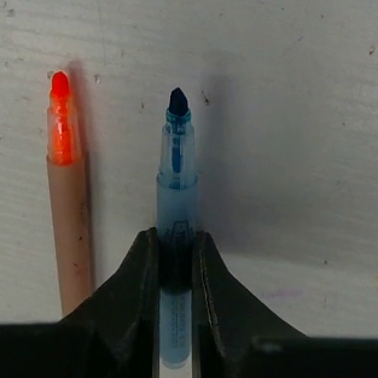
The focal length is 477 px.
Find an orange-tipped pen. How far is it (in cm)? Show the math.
Position in the image: (70, 204)
Opposite edges: (49, 194), (85, 191)
Size in the image = √((85 − 49)² + (194 − 191)²) = 36 px
Actual size ≈ 1.1 cm
Depth = focal length × actual size / size in the image = 477 × 1.1 / 36 = 14.6 cm
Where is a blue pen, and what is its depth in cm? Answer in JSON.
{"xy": [177, 173], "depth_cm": 12.5}
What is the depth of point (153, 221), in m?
0.150
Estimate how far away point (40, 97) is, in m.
0.136
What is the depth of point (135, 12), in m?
0.119
